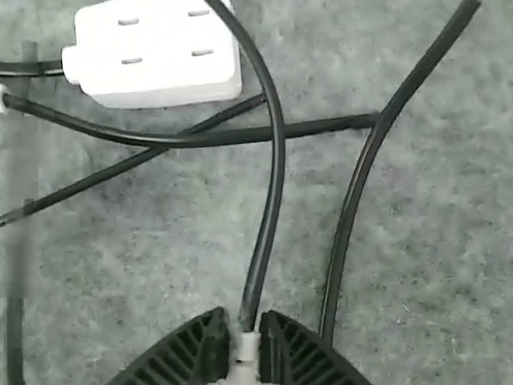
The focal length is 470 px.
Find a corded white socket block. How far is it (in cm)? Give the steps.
Position in the image: (144, 54)
Edges: (62, 54), (239, 54)
Size in pixels = 239 - 62 = 177 px
Physical size ≈ 5.7 cm
Distance = focal length · physical size / size in pixels = 470 · 5.7 / 177 = 15.1 cm
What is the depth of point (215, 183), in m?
0.164
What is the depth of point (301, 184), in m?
0.164
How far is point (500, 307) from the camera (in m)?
0.163
